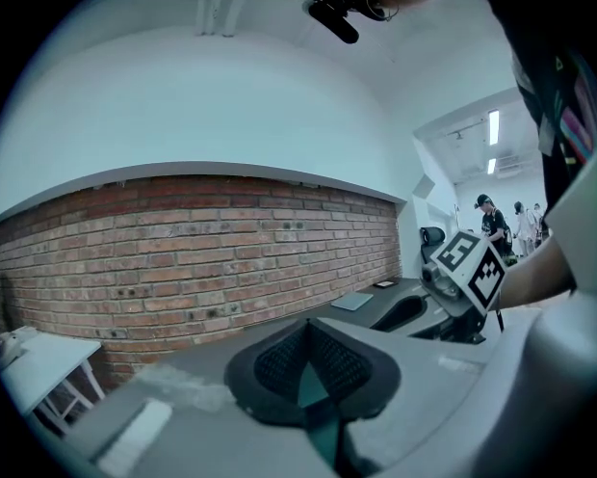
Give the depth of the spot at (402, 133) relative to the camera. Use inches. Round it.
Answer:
43
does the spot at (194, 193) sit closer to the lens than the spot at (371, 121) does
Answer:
yes
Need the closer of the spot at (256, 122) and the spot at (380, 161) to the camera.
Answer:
spot at (256, 122)
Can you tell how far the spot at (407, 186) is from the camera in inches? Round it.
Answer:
44
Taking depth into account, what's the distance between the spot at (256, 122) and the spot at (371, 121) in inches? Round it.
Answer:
41
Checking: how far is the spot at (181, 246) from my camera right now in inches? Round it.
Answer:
19
